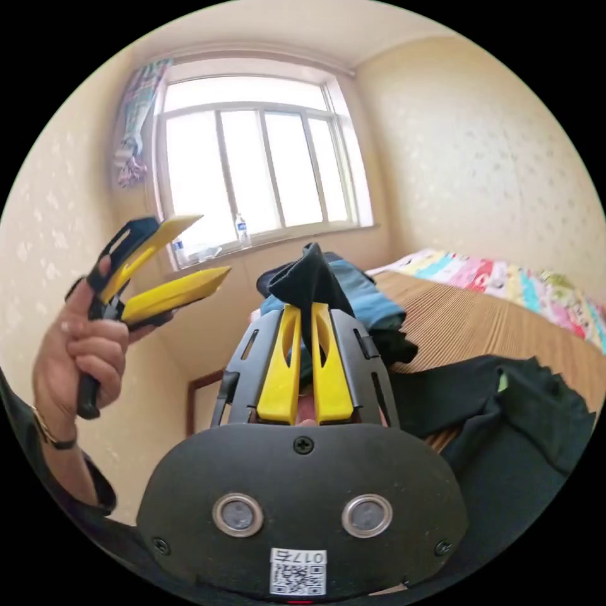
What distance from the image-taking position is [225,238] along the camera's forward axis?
1454mm

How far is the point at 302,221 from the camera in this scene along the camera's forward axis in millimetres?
1779

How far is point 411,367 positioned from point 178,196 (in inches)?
76.72

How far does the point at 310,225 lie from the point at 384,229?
1010mm

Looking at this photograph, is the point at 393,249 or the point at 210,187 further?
the point at 393,249

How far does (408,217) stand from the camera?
1761mm

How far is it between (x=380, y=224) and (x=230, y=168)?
70.92 inches

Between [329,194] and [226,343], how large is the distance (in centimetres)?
200.0

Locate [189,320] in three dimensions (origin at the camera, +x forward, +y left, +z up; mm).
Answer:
(1362, 1007, -99)

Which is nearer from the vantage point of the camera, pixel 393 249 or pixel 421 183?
pixel 421 183

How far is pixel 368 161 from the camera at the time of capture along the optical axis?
1658 millimetres

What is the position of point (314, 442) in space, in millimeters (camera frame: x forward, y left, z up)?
(46, -3, -41)

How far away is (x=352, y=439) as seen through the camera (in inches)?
1.80

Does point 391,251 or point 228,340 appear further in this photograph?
point 391,251

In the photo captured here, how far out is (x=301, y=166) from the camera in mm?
1588

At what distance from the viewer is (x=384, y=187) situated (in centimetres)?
183.3

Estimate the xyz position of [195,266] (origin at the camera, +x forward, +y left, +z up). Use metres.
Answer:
(1.321, 0.927, 0.370)

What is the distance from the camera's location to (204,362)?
1510mm

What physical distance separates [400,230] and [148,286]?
279.5 centimetres

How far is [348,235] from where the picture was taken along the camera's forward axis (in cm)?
184.5

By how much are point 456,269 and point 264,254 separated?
1.61 m
